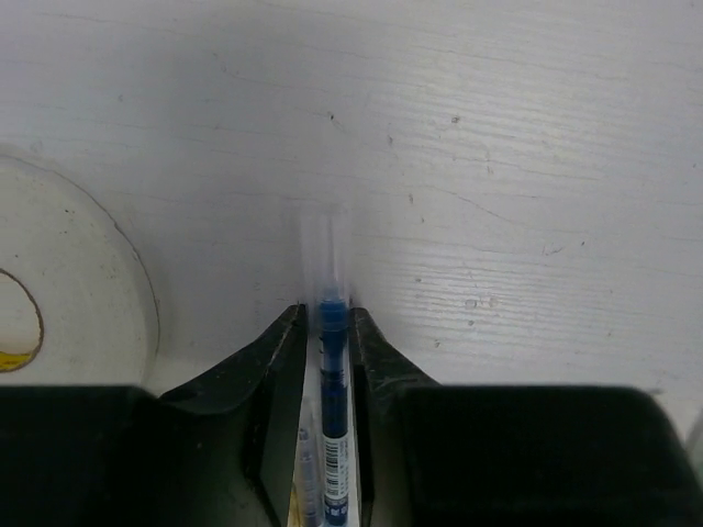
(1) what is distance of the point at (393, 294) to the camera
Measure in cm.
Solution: From the lens, the point at (393, 294) is about 14.7 cm away.
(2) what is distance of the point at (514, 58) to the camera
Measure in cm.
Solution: From the lens, the point at (514, 58) is about 12.3 cm away.
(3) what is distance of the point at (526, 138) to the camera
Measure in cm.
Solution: From the lens, the point at (526, 138) is about 13.1 cm away.
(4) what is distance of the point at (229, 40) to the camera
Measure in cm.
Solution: From the lens, the point at (229, 40) is about 12.2 cm away.
